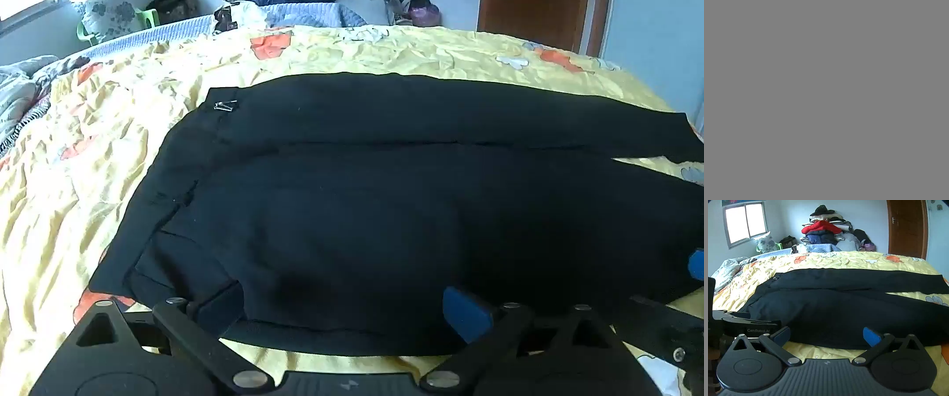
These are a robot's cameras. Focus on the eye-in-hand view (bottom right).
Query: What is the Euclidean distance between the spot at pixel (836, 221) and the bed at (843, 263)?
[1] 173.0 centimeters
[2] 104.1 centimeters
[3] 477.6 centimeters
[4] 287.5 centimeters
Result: 1
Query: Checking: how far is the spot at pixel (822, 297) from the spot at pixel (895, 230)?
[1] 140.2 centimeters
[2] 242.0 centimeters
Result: 2
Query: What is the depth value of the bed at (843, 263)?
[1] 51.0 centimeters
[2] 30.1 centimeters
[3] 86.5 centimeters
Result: 1
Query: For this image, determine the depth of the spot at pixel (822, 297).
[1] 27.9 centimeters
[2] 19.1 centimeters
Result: 1
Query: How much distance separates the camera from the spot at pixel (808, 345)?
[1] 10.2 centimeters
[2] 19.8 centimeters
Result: 2
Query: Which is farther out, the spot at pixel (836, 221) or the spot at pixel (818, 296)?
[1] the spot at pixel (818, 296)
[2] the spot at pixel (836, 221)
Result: 2
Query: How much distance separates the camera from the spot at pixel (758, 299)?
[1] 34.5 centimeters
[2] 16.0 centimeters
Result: 1
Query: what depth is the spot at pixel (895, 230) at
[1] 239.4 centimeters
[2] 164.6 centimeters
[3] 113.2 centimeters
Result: 2
